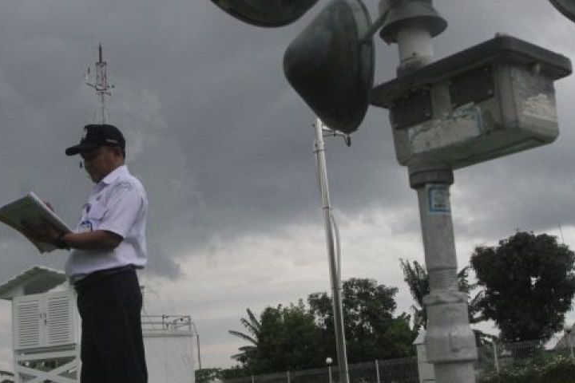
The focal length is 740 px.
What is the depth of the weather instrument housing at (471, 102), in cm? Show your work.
Opposite edges: (393, 142), (572, 69)
Actual size ≈ 38.2 cm
Apparent size = √((572 − 393)² + (142 − 69)²) = 193 px
Distance from the camera = focal length × actual size ÷ apparent size = 740 × 38.2 ÷ 193 = 146.5 cm
